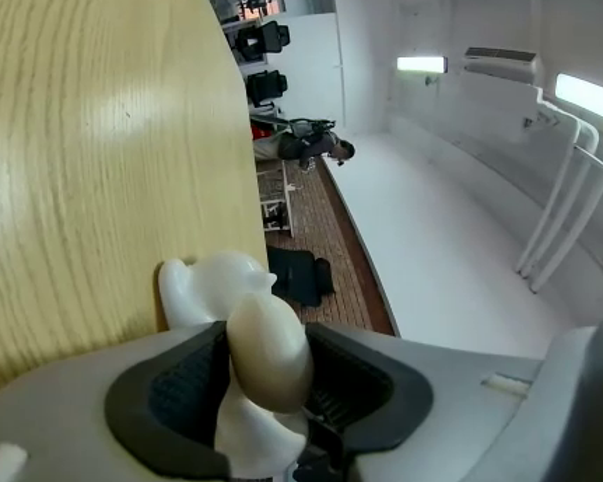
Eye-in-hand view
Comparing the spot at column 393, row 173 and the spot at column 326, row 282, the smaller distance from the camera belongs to the spot at column 326, row 282.
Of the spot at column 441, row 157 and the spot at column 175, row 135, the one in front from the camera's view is the spot at column 175, row 135.
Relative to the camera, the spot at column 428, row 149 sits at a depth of 3.15 m.
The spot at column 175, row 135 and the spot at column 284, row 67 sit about 4.51 m from each other.
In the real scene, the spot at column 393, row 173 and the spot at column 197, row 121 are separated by 3.28 m, point to point.
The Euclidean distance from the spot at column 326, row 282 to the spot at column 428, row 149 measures 2.99 m.
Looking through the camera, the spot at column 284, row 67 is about 3.29 m away.
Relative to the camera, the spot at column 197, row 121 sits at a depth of 0.17 m.
